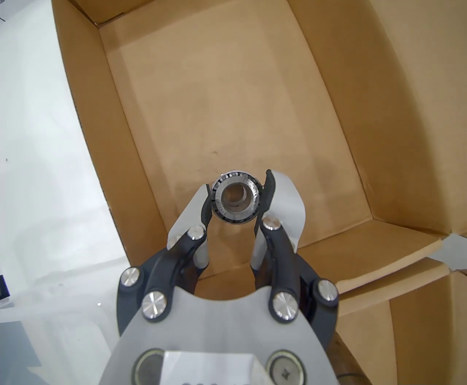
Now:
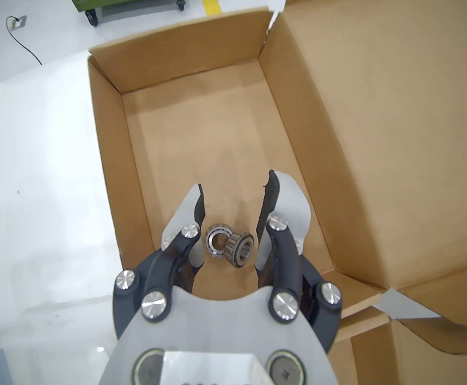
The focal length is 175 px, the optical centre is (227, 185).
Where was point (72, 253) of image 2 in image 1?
[71, 218]
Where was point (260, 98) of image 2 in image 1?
[272, 9]
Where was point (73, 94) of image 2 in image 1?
[46, 39]
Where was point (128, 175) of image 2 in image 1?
[114, 120]
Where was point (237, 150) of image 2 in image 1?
[247, 78]
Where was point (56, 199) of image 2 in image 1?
[45, 162]
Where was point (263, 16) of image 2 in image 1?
out of view
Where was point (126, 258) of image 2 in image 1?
[120, 214]
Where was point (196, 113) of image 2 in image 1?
[190, 36]
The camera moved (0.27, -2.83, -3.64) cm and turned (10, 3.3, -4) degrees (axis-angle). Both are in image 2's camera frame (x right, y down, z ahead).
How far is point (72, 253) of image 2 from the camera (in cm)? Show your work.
Match in image 1: (71, 218)
Lens distortion: too large to triangulate
Estimated depth ≈ 20.7 cm
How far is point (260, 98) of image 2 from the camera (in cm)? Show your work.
Match in image 1: (272, 9)
Lens distortion: too large to triangulate
Estimated depth ≈ 23.5 cm
